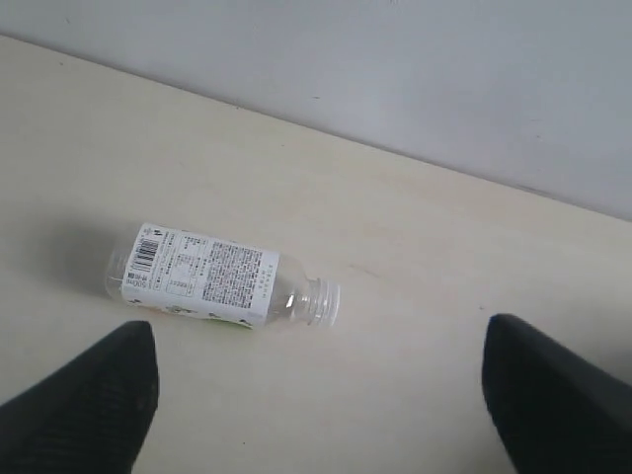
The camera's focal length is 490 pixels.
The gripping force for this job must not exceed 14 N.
63 centimetres: is the point at (371, 230) farther than that from the camera? Write 1 for yes and 0 for no. Answer: 0
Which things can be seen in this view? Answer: A clear bottle with a white printed label, a beige surface, a pale grey area behind it, and dark gripper fingers are in view.
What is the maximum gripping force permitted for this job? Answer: 14 N.
What margin of depth does the point at (428, 331) have over the bottle at (217, 279)? Roughly is fine. Don't use digits. Answer: eight centimetres
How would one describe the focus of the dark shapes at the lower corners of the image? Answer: Blurred and out of focus.
Depth estimate for the point at (362, 396), please. Roughly is fine. Don't use digits. Answer: forty-two centimetres
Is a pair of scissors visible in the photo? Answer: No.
